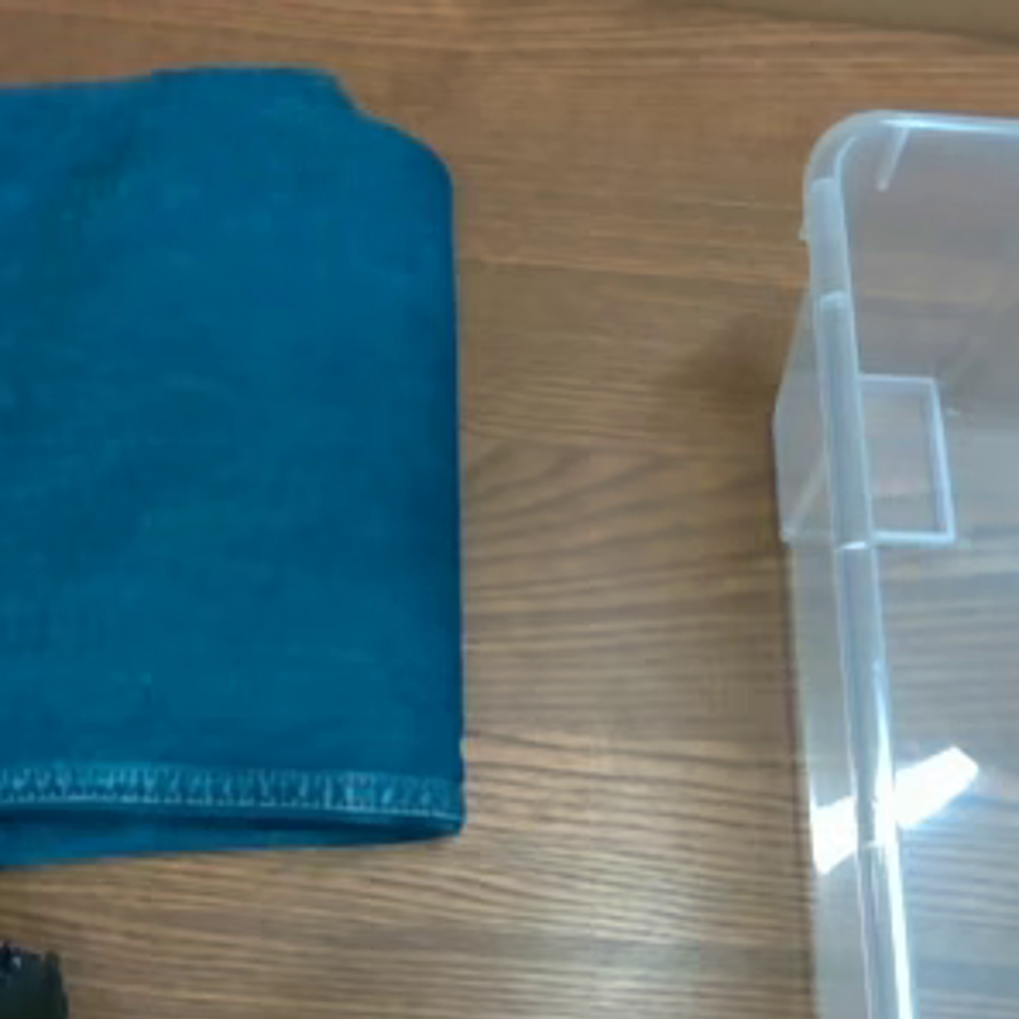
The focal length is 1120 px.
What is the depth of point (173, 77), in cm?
41.4
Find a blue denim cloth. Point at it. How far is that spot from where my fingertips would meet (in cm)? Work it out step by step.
Where the fingertips would meet: at (585, 1015), depth ≈ 9.5 cm
Blue denim cloth: at (121, 468), depth ≈ 37.0 cm
Ahead = object depth − fingertip depth = 37.0 − 9.5 = 27.5 cm
Right of the fingertips ≈ -15.7 cm
Down from the fingertips ≈ -8.5 cm
Straight-line distance = √(ahead² + right² + down²) = √(27.5² + (-15.7)² + (-8.5)²) = 32.8 cm
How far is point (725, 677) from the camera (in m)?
0.426
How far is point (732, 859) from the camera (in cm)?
40.2
